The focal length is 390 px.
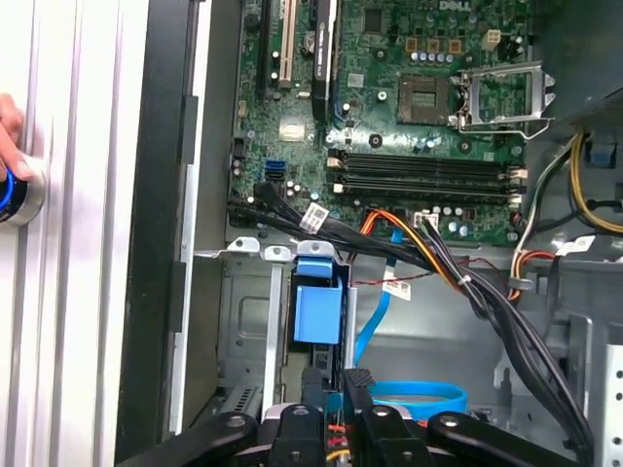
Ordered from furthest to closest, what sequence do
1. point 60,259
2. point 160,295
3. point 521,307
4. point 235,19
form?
1. point 60,259
2. point 235,19
3. point 521,307
4. point 160,295

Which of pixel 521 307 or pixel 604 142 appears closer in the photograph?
pixel 521 307

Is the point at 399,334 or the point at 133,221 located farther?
the point at 399,334

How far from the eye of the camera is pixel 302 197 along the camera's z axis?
323mm

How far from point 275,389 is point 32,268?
29.1 cm

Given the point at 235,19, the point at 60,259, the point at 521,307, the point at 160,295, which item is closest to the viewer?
the point at 160,295

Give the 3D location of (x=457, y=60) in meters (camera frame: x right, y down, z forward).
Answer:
(0.125, -0.150, 0.323)

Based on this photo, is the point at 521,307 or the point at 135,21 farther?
the point at 135,21

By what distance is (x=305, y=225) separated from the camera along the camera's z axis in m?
0.259

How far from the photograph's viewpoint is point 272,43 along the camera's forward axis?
1.067ft

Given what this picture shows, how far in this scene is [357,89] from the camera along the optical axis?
0.327 m

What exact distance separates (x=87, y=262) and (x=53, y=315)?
0.058 meters

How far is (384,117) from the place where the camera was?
0.325 meters

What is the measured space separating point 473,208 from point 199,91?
0.235 meters

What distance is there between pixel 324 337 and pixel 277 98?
0.719 feet

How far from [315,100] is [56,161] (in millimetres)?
253

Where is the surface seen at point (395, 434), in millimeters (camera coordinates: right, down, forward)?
(23, 52, 101)

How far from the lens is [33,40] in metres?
0.357

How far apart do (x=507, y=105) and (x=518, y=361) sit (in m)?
0.214

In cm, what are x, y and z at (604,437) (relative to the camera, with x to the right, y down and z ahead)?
(13.4, 9.1, 17.4)

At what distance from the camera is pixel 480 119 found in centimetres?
32.2

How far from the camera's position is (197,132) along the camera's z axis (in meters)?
0.176

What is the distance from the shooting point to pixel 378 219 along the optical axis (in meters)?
0.317
